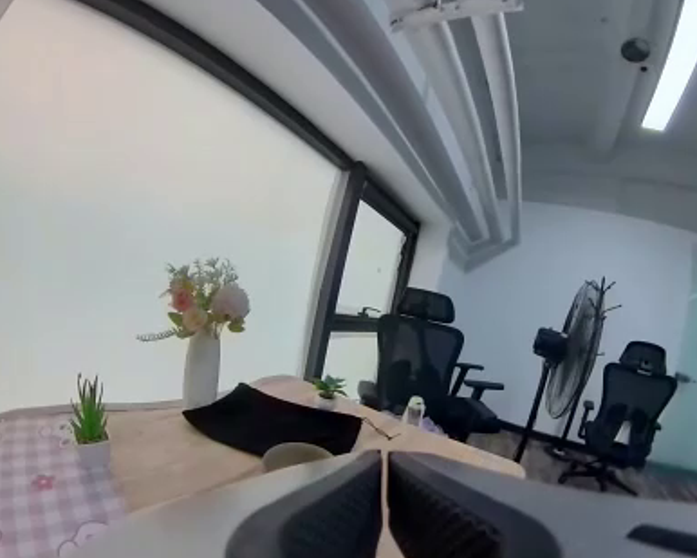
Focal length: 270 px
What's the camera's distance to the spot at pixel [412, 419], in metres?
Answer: 1.243 metres
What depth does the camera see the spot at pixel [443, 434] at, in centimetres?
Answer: 124.3 centimetres
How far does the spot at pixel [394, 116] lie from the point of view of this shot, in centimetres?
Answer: 126.2 centimetres
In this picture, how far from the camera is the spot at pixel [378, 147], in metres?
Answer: 1.292 metres
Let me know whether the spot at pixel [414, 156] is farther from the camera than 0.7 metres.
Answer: yes
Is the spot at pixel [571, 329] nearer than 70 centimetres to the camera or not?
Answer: no
